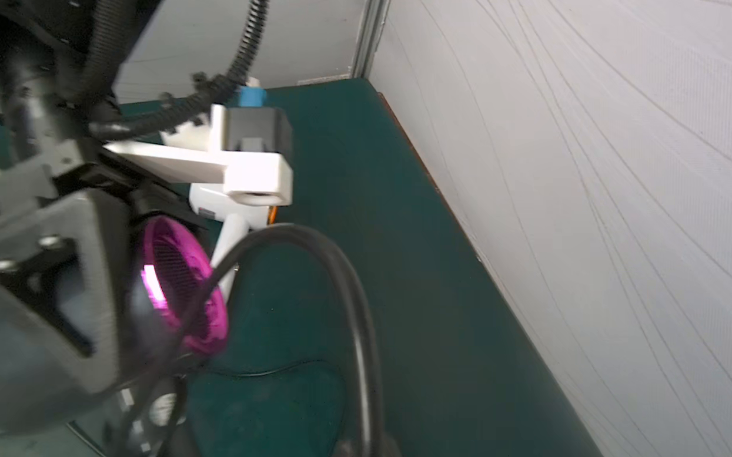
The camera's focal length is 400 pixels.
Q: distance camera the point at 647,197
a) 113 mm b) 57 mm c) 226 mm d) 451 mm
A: d
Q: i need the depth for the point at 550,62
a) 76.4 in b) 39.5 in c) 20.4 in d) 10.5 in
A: c
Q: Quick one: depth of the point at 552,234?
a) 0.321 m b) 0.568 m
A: b
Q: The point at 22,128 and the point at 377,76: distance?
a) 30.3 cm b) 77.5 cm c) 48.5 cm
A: b
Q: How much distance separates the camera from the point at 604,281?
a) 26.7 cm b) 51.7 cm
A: b
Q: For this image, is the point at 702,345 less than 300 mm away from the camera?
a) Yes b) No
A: b
